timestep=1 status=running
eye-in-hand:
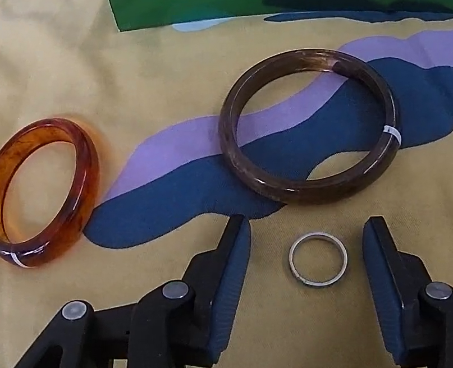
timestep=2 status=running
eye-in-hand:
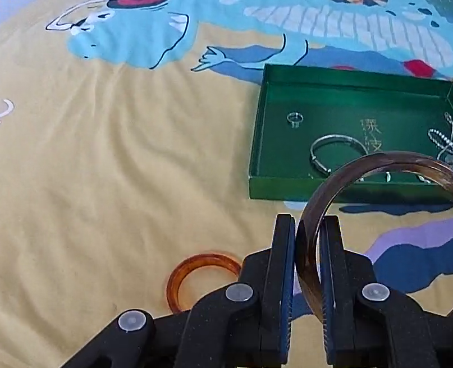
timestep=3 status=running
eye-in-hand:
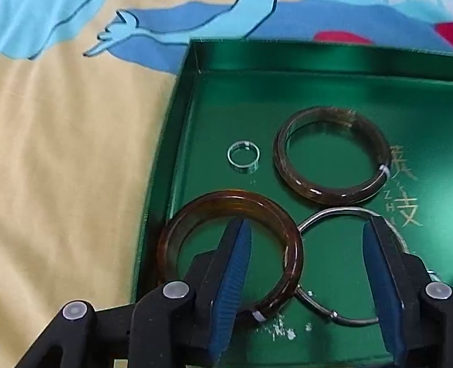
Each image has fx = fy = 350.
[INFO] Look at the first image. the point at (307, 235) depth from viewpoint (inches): 4.8
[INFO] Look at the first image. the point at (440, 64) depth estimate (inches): 6.0
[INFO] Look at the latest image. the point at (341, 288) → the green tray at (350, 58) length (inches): 6.9
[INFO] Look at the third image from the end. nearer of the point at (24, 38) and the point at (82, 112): point at (82, 112)
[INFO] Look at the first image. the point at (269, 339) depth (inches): 4.3
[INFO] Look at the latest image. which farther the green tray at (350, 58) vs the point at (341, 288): green tray at (350, 58)
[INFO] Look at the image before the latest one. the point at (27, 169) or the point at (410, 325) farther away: point at (27, 169)
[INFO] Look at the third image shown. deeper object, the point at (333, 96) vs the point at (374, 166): point at (333, 96)
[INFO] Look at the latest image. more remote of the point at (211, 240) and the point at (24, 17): point at (24, 17)
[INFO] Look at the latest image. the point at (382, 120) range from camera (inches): 9.1
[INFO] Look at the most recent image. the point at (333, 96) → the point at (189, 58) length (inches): 4.4
